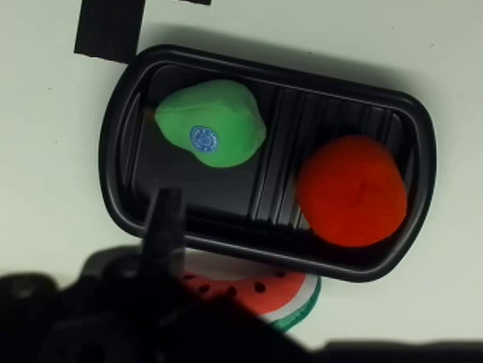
What is the distance between the red toy at (353, 192) and the pear at (220, 118), measured point to point? Use a full sentence.
The distance of the red toy from the pear is about 10.6 centimetres.

In this picture, how far from the camera is the black tray? Use a full sentence.
From the lens, the black tray is about 48.2 centimetres away.

What does the red toy measure across? Use a full sentence.
The span of the red toy from edge to edge is 7.6 centimetres.

please estimate depth for the pear
Use a full sentence.
In this image, the depth of the pear is roughly 42.0 centimetres.

